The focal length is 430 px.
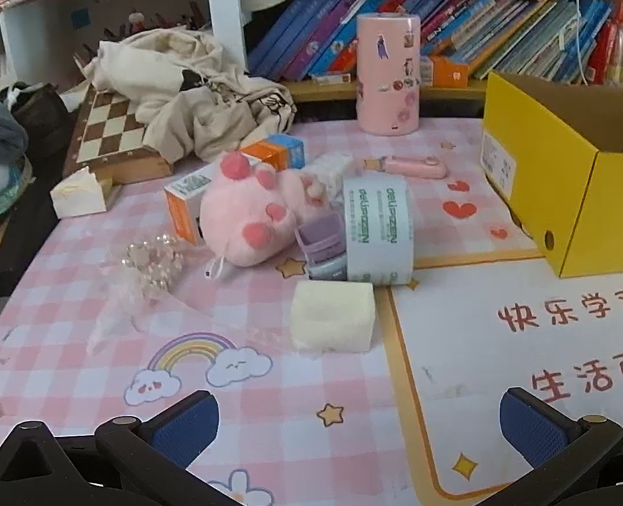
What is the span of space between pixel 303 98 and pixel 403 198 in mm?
404

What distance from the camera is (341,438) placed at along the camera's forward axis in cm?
23.3

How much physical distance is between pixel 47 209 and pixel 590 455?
0.565 metres

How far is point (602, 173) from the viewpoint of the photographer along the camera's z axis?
0.257m

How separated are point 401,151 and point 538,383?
355mm

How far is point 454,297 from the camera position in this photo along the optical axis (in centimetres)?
31.6

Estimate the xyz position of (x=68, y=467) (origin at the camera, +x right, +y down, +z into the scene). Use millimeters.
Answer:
(-49, 40, 68)

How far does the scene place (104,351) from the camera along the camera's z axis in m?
0.304

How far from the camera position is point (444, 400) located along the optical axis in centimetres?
24.6

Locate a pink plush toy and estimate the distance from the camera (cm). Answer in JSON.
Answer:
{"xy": [255, 213], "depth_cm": 32.9}

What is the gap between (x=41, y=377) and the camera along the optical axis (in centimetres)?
28.7

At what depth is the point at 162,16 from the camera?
716 mm

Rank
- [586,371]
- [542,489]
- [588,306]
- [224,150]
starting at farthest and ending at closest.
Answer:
[224,150], [588,306], [586,371], [542,489]

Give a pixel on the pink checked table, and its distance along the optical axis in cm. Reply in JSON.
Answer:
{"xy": [69, 353], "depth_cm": 30.5}

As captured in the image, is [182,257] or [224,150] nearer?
[182,257]

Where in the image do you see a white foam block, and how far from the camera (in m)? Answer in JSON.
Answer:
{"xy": [334, 315], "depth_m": 0.277}

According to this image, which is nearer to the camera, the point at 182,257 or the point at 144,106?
the point at 182,257

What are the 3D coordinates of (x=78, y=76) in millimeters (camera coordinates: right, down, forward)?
(-504, -381, 775)

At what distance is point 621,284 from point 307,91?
500mm

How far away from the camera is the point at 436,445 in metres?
0.222
